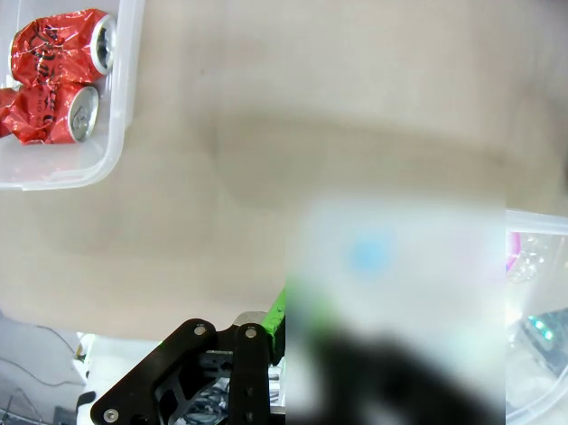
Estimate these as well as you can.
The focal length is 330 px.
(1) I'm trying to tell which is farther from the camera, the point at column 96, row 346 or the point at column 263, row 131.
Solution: the point at column 96, row 346
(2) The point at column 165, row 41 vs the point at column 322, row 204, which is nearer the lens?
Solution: the point at column 165, row 41
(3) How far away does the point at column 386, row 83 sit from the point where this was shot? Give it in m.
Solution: 0.293m
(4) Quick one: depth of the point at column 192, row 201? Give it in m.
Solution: 0.322m
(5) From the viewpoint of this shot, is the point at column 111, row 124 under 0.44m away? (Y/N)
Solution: Y
